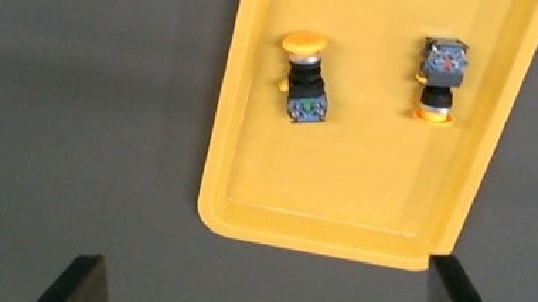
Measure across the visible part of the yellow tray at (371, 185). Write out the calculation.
Physical size: about 26.3 cm
Opposite edges: (228, 57), (502, 126)
Size in the image = sqrt((502 - 228)^2 + (126 - 57)^2) = 283 px
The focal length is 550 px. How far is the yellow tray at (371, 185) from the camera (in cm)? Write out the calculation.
Distance from the camera = focal length * physical size / size in the image = 550 * 26.3 / 283 = 51.1 cm
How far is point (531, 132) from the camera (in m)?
0.549
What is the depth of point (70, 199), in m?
0.561
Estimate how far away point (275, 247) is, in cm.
58.9
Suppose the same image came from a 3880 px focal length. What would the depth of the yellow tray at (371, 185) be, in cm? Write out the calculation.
Distance from the camera = focal length * physical size / size in the image = 3880 * 26.3 / 283 = 360.6 cm
